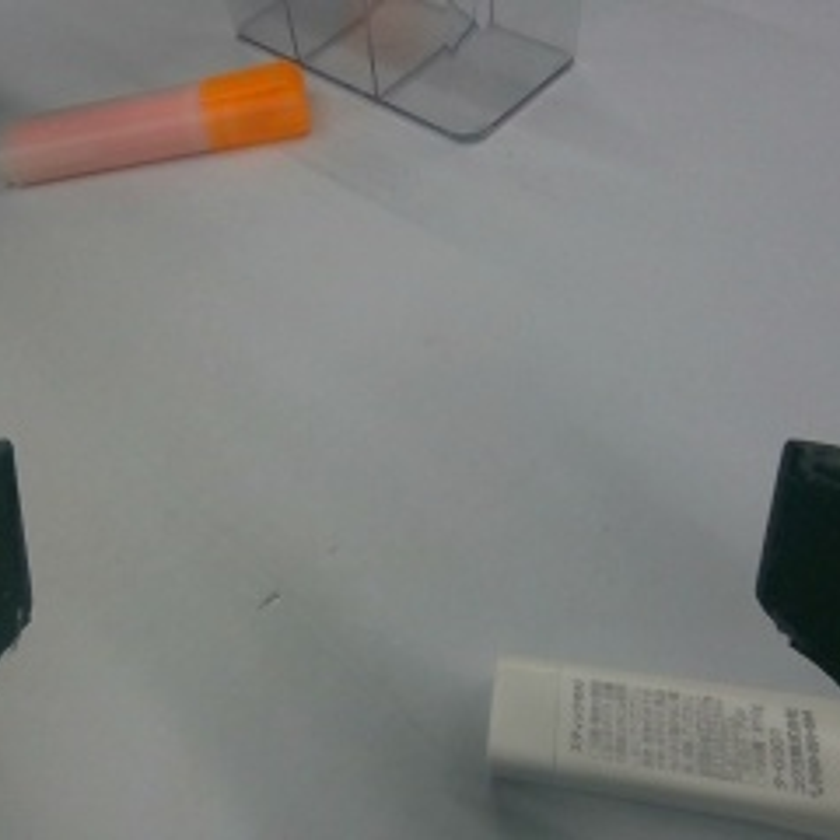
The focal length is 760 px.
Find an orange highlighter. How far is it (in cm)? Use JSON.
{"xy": [246, 110], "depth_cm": 25.8}
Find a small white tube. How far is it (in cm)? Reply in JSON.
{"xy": [775, 761], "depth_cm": 12.2}
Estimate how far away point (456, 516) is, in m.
0.178
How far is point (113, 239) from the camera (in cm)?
25.3
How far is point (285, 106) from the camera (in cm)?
25.8
